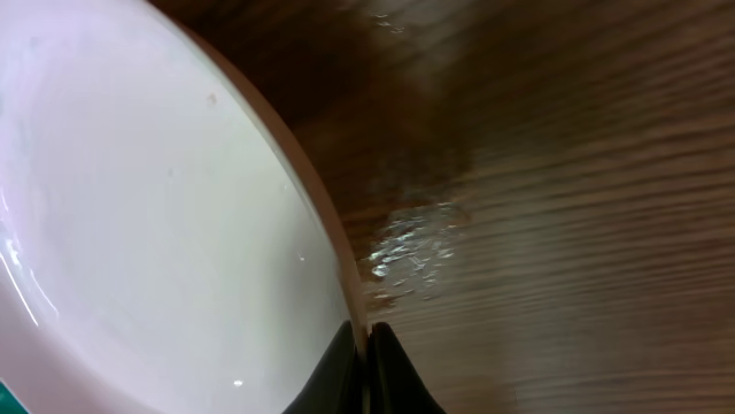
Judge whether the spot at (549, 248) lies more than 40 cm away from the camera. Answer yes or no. no
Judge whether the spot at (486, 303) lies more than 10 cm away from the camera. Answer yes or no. yes
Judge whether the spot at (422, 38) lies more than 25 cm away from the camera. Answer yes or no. no
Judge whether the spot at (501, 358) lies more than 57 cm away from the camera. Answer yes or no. no
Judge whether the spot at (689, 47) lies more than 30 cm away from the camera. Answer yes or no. no
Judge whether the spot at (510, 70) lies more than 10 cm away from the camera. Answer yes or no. yes
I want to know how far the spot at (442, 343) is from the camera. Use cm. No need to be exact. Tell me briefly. The depth is 25 cm.
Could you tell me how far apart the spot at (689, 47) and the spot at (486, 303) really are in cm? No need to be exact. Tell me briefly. About 15 cm.
